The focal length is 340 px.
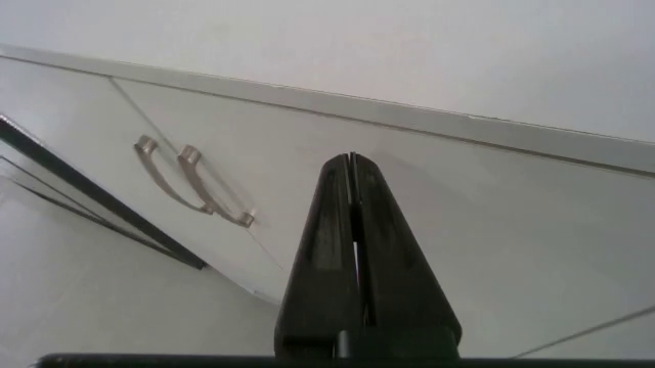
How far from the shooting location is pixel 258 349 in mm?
870

